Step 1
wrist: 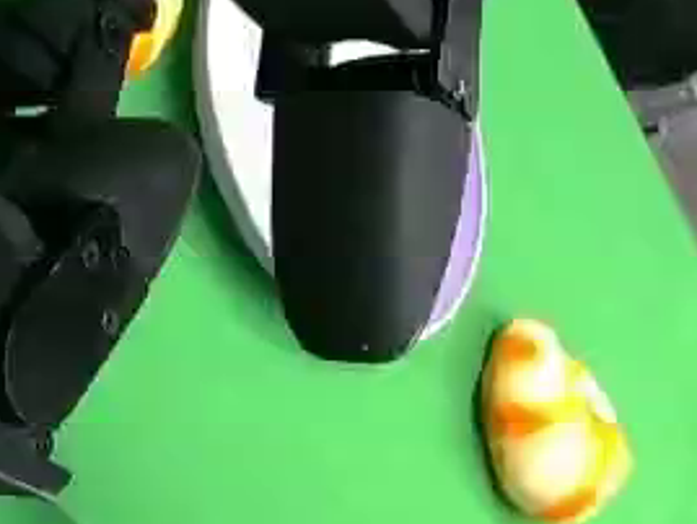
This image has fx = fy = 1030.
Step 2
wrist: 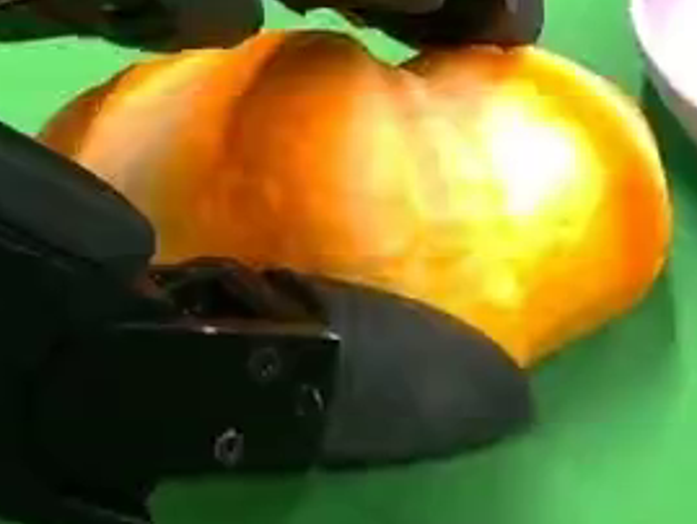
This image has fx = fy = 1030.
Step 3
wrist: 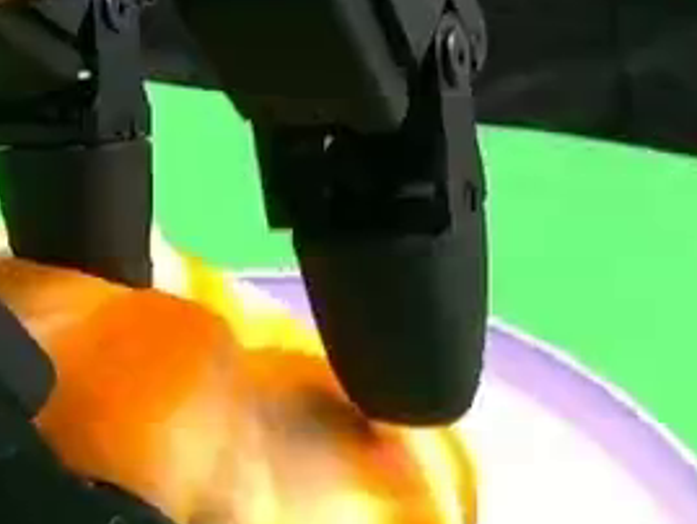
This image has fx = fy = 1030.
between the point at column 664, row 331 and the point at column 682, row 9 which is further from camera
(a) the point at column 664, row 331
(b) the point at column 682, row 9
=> b
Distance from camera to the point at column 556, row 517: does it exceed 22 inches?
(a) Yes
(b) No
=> b
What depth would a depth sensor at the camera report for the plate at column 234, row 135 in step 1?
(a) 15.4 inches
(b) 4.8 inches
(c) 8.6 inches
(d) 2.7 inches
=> a
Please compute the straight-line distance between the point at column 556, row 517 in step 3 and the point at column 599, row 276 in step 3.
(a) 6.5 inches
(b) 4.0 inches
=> a
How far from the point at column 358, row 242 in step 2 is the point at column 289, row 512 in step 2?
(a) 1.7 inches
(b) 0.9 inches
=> a
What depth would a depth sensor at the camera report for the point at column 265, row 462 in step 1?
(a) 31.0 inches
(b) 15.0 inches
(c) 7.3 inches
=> b
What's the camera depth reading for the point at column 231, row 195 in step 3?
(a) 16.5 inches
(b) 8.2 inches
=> a
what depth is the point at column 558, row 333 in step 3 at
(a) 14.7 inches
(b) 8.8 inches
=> a
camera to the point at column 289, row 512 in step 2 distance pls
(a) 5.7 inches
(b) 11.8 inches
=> a
